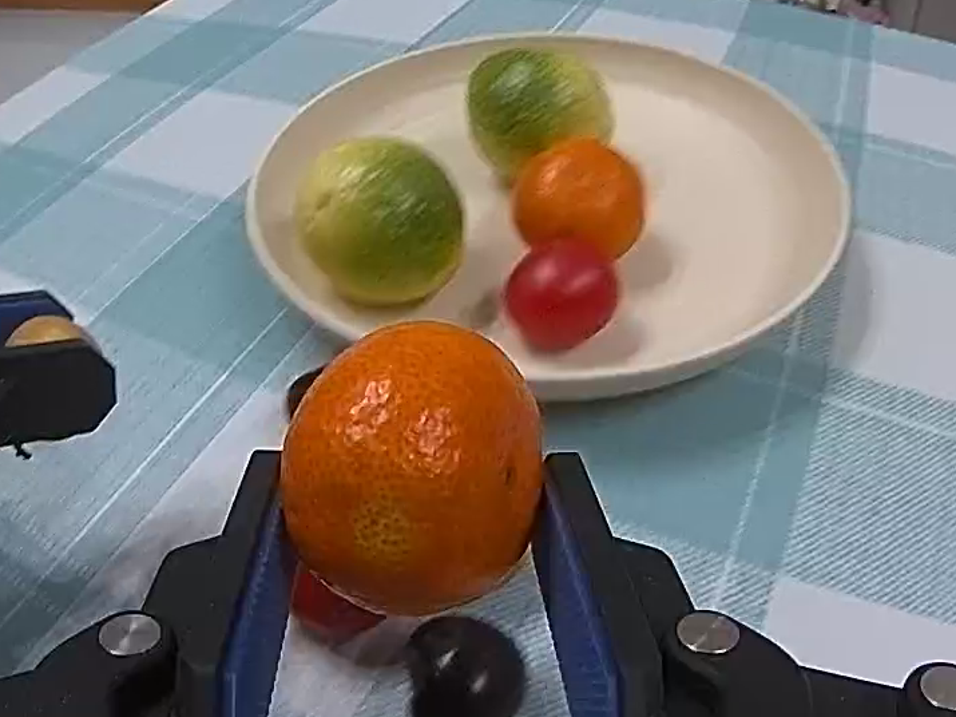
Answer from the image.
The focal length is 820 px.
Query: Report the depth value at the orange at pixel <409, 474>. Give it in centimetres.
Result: 10.4cm
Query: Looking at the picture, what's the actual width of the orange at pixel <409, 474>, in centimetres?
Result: 3.6cm
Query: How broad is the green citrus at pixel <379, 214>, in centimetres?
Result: 4.8cm
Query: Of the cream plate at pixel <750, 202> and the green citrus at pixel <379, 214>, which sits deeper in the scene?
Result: The cream plate
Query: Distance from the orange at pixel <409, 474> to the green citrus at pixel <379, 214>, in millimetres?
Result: 131mm
